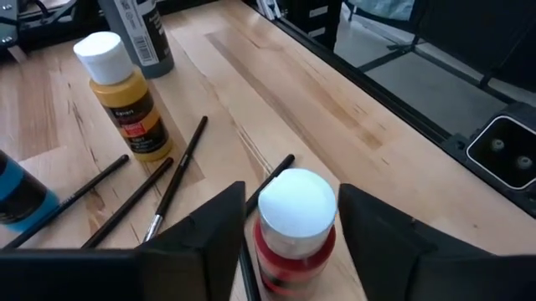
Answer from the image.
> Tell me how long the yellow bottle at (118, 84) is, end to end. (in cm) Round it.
10 cm
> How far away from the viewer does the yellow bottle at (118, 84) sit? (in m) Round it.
0.18 m
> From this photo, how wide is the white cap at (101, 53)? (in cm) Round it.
3 cm
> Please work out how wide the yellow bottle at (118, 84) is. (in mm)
33 mm
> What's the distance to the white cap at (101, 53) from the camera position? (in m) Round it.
0.16 m
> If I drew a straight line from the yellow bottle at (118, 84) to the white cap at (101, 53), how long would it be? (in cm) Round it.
2 cm
